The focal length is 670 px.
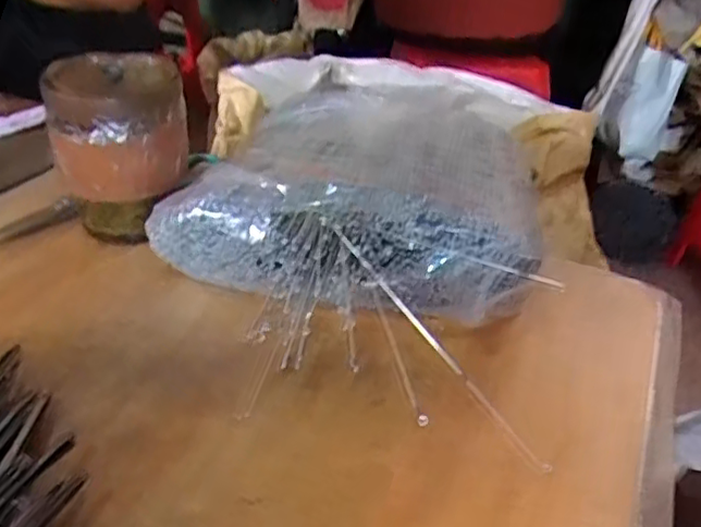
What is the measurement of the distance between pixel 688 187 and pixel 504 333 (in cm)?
187.7

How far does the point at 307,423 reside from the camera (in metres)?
0.34

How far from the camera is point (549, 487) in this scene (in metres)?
0.31

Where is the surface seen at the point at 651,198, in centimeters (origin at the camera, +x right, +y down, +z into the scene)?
(83.5, -18.0, 186.0)

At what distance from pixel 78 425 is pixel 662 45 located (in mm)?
1925

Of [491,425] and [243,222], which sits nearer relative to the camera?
[491,425]

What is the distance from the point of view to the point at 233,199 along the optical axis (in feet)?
1.27

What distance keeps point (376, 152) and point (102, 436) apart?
0.795 feet

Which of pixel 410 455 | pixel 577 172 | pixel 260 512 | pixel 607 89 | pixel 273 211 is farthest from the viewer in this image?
pixel 607 89

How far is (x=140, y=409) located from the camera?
334mm

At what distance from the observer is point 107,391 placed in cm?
34.1

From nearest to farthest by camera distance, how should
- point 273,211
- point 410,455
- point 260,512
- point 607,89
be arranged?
point 260,512 < point 410,455 < point 273,211 < point 607,89

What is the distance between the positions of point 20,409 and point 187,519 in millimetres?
103

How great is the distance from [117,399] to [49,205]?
0.22 meters

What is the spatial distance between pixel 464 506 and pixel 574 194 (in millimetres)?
324

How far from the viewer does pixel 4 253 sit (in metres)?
0.45

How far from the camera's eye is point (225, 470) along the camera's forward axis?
0.30 metres

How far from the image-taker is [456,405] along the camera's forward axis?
32.5cm

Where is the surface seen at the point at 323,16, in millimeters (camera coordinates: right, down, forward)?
(-94, -865, 2351)

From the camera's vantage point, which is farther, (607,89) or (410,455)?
(607,89)

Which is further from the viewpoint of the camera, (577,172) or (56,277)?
(577,172)

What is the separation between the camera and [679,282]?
175.7cm

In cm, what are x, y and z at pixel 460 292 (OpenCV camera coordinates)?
(6.4, 1.7, 39.0)
